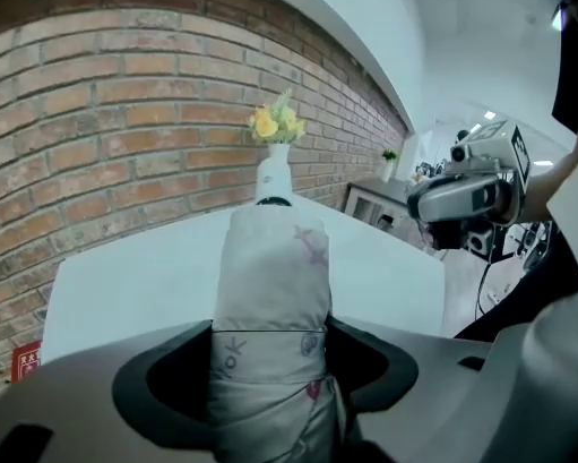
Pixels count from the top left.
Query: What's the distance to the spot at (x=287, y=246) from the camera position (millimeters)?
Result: The camera is 87 millimeters from the spot at (x=287, y=246).
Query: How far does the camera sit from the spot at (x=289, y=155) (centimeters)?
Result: 62 centimeters.
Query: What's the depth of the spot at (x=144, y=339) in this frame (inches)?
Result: Its depth is about 6 inches.
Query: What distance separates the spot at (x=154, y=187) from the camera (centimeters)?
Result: It's 32 centimeters away.
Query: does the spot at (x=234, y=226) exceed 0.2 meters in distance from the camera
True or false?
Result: false
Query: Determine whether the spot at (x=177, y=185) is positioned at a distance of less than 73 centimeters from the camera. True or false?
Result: true
